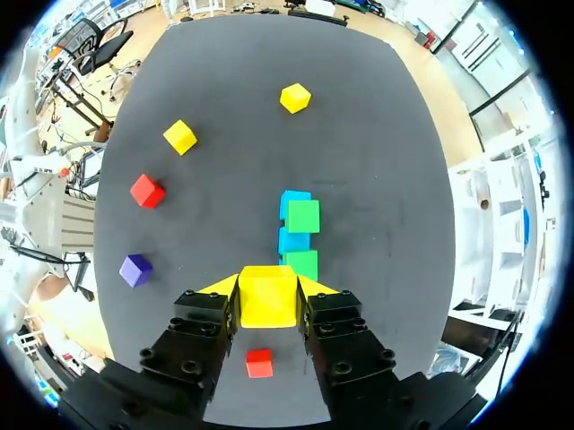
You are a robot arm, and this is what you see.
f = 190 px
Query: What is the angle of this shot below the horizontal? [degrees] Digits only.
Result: 79
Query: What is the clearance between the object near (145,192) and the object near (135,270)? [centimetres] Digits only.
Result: 6
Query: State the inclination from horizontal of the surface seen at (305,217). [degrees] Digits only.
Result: 1
